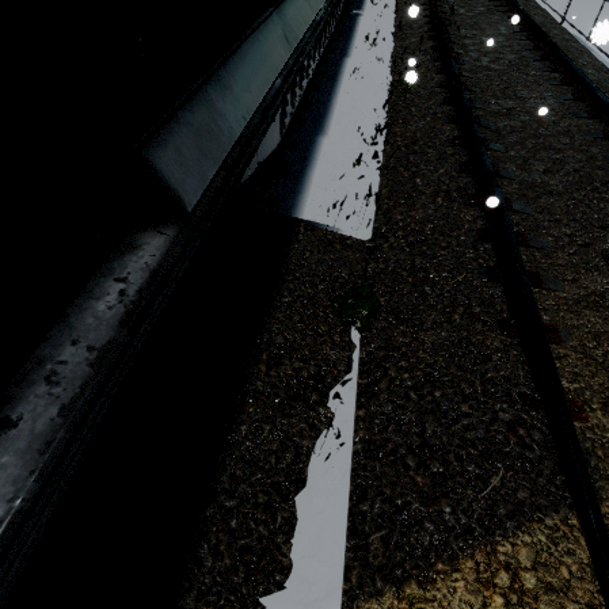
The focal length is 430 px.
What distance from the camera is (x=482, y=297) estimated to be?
3577 millimetres

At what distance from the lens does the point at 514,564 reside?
2.10 m

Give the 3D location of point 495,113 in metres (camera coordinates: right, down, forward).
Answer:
(2.81, -2.80, 6.63)

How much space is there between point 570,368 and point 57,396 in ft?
10.6

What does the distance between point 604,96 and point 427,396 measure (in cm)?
636

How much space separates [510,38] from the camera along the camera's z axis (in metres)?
9.87

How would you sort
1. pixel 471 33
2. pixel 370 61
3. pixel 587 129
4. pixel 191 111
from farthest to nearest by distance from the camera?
1. pixel 471 33
2. pixel 370 61
3. pixel 587 129
4. pixel 191 111

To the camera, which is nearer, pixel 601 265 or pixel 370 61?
pixel 601 265

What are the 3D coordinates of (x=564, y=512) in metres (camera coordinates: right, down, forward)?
(1.39, 1.12, 2.31)

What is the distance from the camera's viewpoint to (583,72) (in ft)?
27.1

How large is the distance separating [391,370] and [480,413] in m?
0.64

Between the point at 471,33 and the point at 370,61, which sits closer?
the point at 370,61

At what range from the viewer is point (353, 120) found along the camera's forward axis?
6.20m

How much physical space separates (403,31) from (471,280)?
8695mm

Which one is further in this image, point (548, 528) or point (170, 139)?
point (548, 528)

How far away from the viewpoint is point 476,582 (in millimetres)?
2060

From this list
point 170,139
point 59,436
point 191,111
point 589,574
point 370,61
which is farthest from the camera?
point 370,61

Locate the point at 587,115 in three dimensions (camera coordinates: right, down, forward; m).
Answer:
(4.13, -2.73, 6.60)

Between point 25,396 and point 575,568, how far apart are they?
2522 millimetres

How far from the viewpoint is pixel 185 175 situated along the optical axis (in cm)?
166

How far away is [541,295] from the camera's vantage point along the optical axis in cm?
366

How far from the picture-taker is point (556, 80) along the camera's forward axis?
25.4ft

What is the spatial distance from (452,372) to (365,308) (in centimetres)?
77
